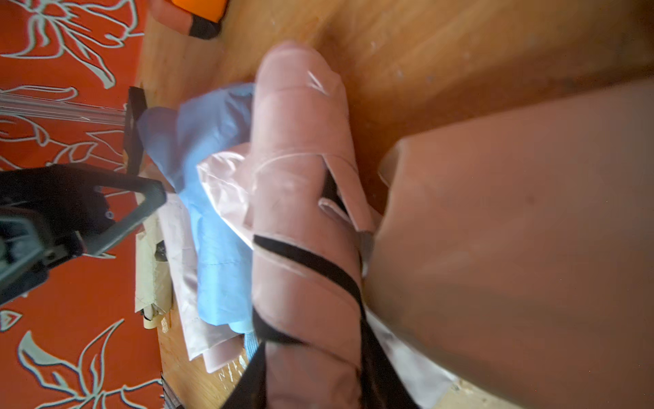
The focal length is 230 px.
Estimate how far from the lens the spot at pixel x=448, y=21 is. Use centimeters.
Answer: About 9.2 cm.
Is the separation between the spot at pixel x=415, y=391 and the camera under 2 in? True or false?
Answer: false
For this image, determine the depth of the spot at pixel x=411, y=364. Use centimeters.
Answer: That's 9.1 cm.
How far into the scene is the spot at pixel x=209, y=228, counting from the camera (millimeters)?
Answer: Depth: 161 mm.
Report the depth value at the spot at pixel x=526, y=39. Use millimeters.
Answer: Close to 77 mm.
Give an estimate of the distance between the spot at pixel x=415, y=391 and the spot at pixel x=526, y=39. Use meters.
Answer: My estimate is 0.131 m.
